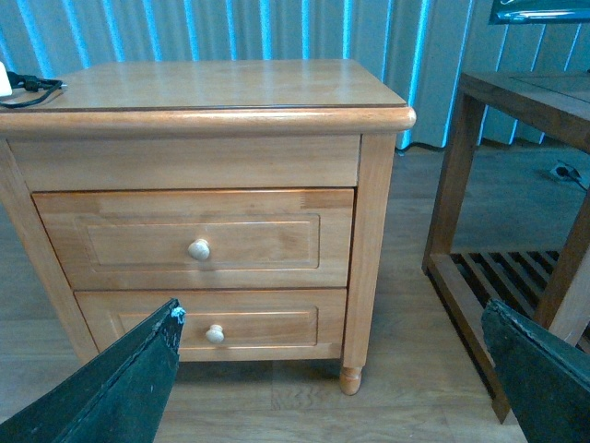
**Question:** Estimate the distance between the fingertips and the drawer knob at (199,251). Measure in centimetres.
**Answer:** Roughly 35.8 centimetres.

